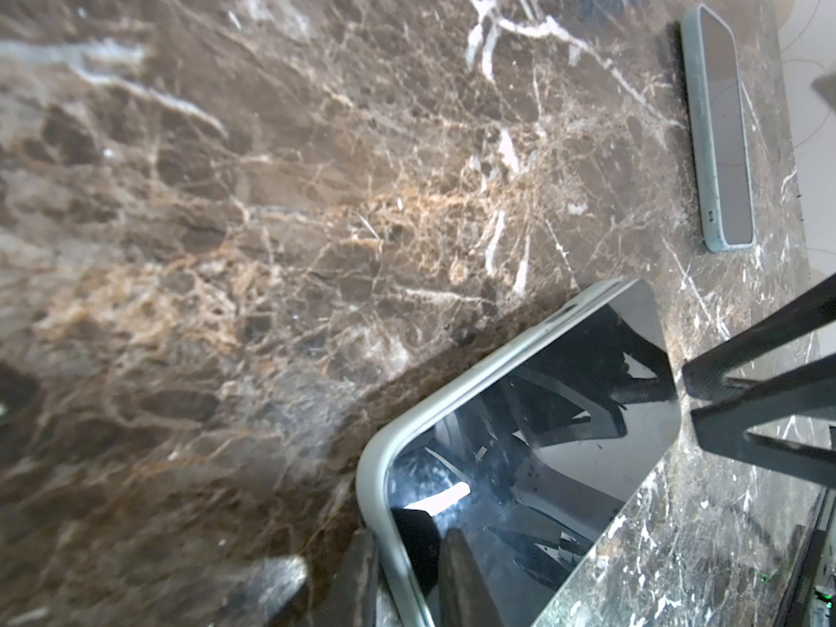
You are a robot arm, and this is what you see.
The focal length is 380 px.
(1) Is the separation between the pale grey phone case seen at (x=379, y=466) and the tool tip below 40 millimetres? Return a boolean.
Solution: True
